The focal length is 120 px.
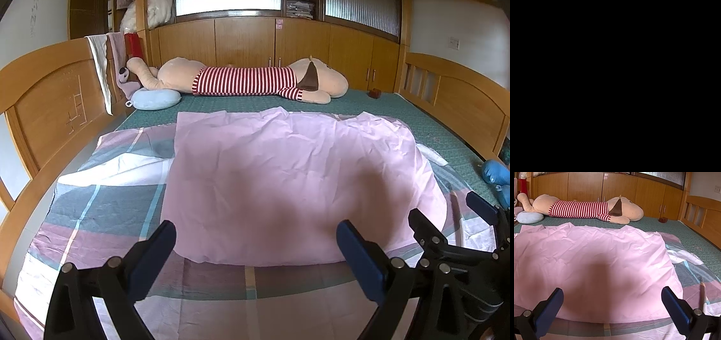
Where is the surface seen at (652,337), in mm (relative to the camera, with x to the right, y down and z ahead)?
(89, 202, 228)

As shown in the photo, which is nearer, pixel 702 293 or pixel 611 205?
pixel 702 293

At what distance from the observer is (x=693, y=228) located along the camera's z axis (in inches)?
46.25

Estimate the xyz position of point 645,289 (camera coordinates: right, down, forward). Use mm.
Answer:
(62, 73, 244)

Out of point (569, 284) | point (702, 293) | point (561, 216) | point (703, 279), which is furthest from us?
point (561, 216)

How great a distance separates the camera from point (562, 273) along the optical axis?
23.6 centimetres

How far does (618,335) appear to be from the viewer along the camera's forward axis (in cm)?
23.2

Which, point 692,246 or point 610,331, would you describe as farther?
point 692,246

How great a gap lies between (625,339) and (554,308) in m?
0.223

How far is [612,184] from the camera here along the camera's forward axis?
110.3 cm

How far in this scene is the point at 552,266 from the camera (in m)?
0.244

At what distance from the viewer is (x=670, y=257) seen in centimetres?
55.1

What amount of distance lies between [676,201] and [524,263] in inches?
65.60

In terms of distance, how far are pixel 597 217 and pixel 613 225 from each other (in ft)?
0.601

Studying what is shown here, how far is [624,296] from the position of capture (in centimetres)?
22.6

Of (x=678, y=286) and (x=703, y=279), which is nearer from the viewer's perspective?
(x=678, y=286)

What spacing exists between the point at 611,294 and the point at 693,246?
826 millimetres

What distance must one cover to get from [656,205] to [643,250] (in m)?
1.234

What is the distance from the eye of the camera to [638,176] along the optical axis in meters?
1.107

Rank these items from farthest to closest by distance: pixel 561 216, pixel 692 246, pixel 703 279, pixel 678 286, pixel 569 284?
pixel 561 216
pixel 692 246
pixel 703 279
pixel 678 286
pixel 569 284

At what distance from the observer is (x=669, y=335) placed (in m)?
0.227

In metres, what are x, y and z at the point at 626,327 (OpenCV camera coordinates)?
(0.024, 0.180, 0.252)

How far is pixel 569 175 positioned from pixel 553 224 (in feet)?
2.093
